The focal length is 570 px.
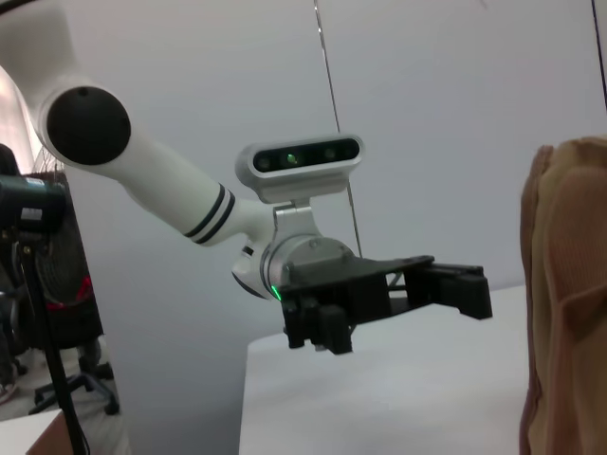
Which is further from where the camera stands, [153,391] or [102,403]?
[102,403]

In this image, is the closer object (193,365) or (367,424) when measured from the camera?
(367,424)

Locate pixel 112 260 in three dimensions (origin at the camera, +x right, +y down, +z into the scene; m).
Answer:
(-0.288, 0.046, 0.841)

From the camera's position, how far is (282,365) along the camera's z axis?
0.71 meters

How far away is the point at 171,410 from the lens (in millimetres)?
865

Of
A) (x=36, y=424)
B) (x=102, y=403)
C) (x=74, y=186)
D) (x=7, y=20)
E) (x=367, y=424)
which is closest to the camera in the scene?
(x=7, y=20)

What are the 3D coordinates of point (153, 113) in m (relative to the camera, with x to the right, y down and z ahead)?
(-0.224, -0.166, 0.825)

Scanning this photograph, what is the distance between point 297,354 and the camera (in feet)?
2.43

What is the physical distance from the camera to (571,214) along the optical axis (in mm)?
269

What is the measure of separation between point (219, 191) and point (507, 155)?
0.51m

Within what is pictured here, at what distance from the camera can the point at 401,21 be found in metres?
0.83

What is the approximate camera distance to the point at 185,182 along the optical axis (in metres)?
0.50

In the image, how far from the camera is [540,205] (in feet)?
0.95

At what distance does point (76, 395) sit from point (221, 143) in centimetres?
248.9

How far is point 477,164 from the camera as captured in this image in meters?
0.85

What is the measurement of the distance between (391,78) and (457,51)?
0.10m

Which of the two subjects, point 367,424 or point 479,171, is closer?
point 367,424

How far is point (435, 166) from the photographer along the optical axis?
0.85 meters

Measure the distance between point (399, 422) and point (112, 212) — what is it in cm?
52.5

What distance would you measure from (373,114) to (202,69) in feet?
0.83

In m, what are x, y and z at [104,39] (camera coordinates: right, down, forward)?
(-0.288, -0.266, 0.813)

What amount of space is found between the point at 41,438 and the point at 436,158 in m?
0.90

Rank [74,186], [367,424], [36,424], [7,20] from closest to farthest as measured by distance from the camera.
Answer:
[7,20], [367,424], [74,186], [36,424]
